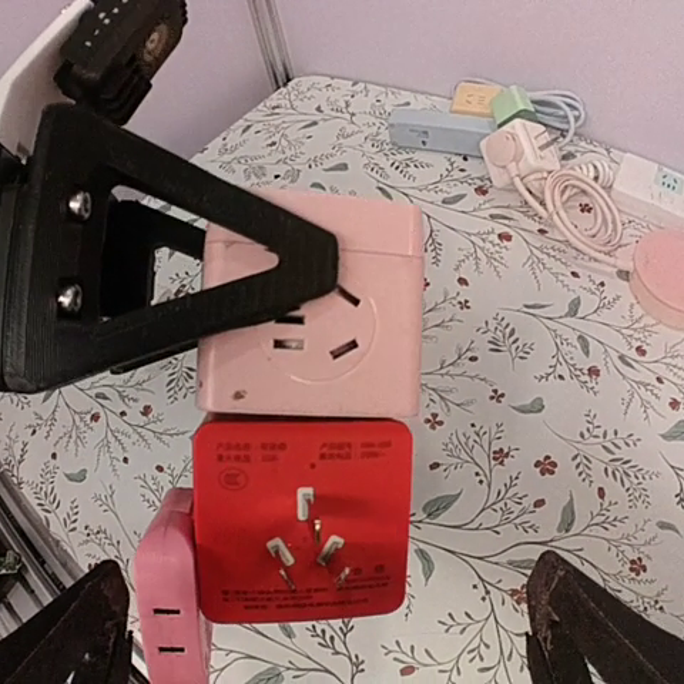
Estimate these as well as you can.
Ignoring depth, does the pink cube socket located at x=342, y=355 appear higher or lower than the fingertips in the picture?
higher
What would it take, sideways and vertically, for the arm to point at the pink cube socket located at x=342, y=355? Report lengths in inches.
right: 0.2, up: 1.3
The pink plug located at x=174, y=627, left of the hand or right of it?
left
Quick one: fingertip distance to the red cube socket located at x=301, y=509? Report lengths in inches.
1.2
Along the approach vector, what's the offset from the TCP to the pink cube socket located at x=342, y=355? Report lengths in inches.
1.8
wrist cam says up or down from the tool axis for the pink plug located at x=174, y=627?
down
